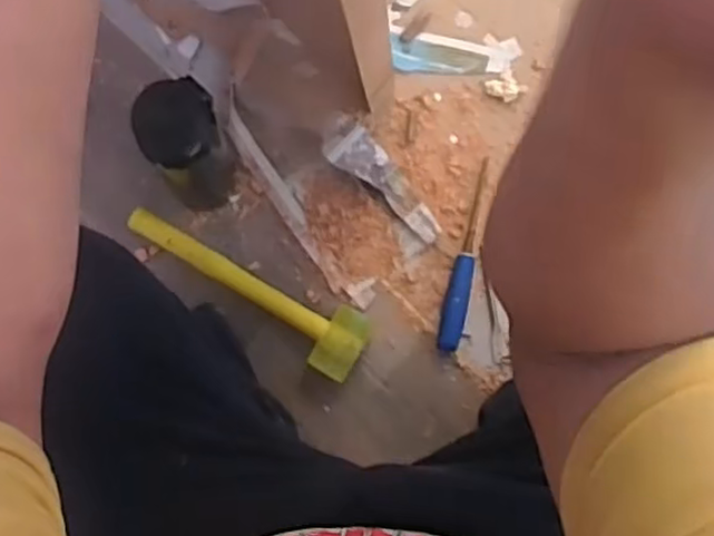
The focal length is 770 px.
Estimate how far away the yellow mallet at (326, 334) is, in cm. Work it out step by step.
Opposite edges: (129, 226), (365, 346)
Physical size ~ 31.5 cm
Apparent size = sqrt((365 - 129)**2 + (346 - 226)**2) = 265 px
Distance from the camera = focal length * physical size / apparent size = 770 * 31.5 / 265 = 91.5 cm
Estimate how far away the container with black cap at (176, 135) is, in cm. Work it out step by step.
Opposite edges: (159, 80), (209, 211)
Physical size ~ 15.1 cm
Apparent size = sqrt((209 - 159)**2 + (211 - 80)**2) = 140 px
Distance from the camera = focal length * physical size / apparent size = 770 * 15.1 / 140 = 83.0 cm
